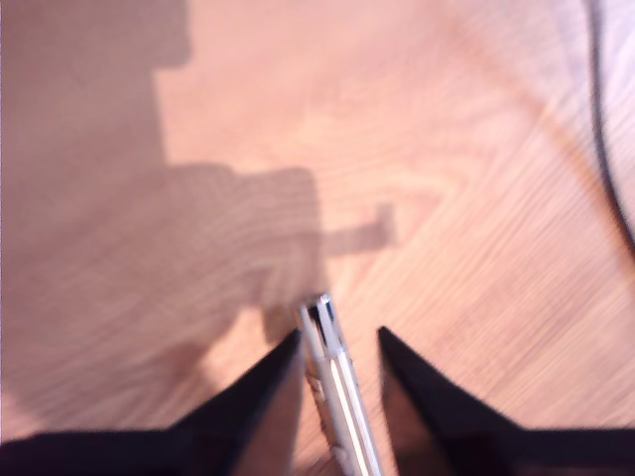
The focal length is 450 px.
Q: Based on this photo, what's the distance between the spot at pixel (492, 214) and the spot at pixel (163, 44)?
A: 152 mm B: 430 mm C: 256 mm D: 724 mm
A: A
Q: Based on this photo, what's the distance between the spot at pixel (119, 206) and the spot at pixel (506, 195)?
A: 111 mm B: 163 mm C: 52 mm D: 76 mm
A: B
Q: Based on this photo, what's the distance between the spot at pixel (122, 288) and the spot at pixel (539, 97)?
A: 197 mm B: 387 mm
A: A
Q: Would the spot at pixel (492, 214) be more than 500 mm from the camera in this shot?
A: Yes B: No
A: B
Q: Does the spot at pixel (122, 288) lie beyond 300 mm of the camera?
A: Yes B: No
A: B
